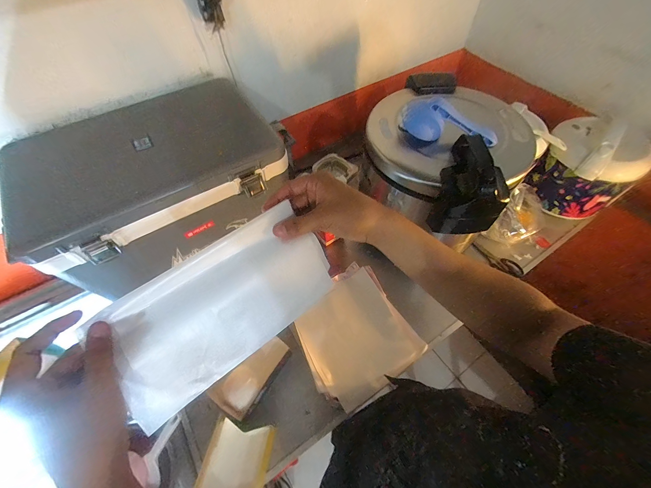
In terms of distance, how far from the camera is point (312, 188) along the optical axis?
0.340 meters

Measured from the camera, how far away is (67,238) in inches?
18.05

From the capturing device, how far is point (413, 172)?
57.1 cm

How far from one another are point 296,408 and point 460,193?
594 millimetres

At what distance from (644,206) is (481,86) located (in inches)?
26.52

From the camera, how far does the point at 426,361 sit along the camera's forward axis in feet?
4.571

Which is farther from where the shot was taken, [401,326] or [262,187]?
[401,326]

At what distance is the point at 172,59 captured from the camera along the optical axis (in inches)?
25.30

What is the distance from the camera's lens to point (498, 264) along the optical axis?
82.7 centimetres

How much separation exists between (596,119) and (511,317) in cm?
83.0

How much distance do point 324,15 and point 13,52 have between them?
2.227 feet

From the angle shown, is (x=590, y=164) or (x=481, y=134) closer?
(x=481, y=134)

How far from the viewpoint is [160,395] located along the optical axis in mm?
283

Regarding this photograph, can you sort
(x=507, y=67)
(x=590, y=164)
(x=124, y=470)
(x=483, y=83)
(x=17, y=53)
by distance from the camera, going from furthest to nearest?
(x=507, y=67), (x=483, y=83), (x=590, y=164), (x=17, y=53), (x=124, y=470)

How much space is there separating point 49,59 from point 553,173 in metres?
1.232

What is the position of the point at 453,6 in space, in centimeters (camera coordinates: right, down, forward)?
(42.7, -79.3, 93.0)

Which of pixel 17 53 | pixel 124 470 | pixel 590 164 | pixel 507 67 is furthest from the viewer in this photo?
pixel 507 67

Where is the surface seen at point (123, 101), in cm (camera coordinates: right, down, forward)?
(-46.3, -32.6, 63.8)

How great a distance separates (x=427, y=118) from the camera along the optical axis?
57.6cm

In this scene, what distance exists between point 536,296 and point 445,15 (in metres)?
1.052

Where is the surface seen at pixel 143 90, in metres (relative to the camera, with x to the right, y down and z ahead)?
(-0.424, -0.358, 0.648)

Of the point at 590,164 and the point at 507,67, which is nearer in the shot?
the point at 590,164

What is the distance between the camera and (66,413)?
0.238 meters
